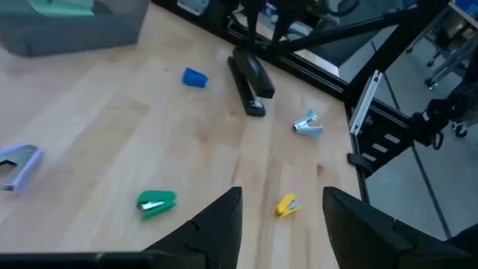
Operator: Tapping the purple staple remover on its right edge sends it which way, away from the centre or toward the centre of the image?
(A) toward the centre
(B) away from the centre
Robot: (B)
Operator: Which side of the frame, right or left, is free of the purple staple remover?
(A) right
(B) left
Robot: (A)
